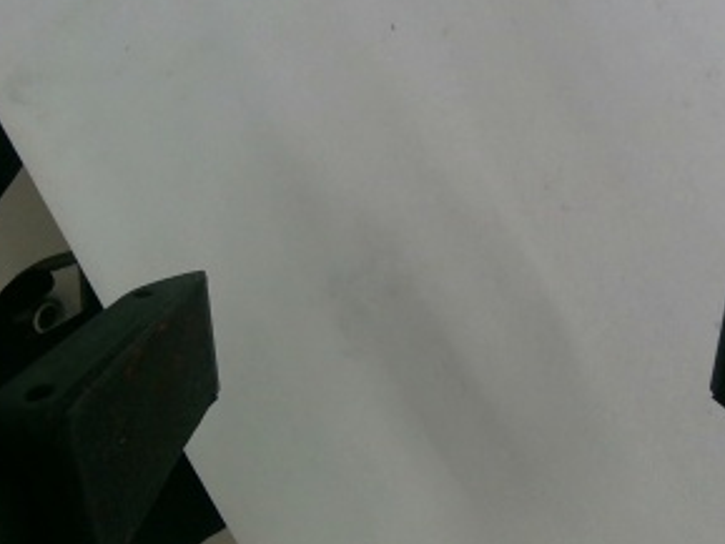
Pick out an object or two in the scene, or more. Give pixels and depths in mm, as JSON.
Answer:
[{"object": "white worktop sheet", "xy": [485, 211], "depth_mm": 167}]

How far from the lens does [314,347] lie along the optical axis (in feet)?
0.581

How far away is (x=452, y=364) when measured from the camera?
171 millimetres

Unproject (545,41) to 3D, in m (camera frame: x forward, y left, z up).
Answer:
(0.162, -0.057, 0.071)

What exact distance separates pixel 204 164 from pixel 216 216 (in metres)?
0.017

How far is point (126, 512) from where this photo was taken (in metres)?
0.071

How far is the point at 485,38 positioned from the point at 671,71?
58mm

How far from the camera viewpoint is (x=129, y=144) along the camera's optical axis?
184 millimetres

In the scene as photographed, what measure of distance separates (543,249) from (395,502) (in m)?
0.093

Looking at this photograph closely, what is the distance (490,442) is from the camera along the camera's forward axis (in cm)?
17.0

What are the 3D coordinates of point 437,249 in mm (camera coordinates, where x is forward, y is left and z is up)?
(170, -24, 7)

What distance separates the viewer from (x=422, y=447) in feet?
0.568

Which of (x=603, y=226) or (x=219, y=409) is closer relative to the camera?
(x=603, y=226)

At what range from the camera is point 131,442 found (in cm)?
7.3

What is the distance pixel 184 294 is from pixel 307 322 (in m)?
0.090

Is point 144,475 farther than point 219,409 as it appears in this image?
No

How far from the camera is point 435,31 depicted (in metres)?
0.167
